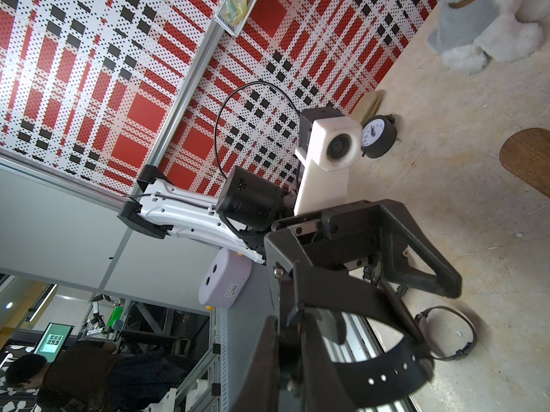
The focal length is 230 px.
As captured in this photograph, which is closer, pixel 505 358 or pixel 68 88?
pixel 505 358

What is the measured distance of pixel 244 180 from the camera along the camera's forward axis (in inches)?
9.67

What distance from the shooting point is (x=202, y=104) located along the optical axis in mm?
616

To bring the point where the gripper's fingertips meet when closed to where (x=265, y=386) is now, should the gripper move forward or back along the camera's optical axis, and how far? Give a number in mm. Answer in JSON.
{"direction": "back", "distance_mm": 34}

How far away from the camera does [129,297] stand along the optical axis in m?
0.951

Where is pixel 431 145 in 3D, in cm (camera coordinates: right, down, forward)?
(30.4, -10.9, 42.9)

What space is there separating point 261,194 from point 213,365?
74.6 centimetres

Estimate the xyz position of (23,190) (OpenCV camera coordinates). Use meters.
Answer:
(-0.679, -0.041, 0.663)

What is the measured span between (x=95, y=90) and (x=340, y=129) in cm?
63.5

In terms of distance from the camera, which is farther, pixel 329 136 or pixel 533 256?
pixel 533 256

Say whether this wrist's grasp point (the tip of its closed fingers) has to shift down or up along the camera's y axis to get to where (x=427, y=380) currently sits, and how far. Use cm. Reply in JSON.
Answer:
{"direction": "down", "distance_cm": 2.4}

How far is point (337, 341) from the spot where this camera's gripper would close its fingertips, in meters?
0.050

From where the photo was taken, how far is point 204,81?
59.2 cm

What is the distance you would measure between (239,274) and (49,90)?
64.3cm

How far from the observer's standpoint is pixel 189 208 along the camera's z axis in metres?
0.359

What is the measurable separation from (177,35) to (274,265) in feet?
1.900

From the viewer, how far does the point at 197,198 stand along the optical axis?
1.201ft

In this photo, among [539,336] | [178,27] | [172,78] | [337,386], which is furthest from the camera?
[172,78]

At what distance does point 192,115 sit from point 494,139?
0.643 m

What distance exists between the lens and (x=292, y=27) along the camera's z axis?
57.7 centimetres

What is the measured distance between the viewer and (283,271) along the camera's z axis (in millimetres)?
165

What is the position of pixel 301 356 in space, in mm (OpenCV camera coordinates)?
(9, 47, 77)

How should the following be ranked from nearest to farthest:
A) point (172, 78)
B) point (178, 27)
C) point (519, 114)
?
point (519, 114) < point (178, 27) < point (172, 78)

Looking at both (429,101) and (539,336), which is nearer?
(539,336)

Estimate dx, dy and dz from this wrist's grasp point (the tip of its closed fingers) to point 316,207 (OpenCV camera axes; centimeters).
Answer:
(3.2, -4.8, 11.1)

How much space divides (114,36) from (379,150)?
625 mm

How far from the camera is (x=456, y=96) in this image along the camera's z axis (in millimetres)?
425
